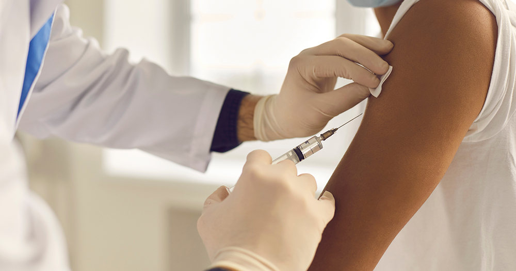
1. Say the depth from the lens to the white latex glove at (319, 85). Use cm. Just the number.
44.6
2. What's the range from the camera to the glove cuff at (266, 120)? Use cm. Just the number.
51.5
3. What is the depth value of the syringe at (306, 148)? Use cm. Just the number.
35.1
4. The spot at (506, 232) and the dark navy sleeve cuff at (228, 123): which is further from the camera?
dark navy sleeve cuff at (228, 123)
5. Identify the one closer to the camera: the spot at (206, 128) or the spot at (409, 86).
spot at (409, 86)
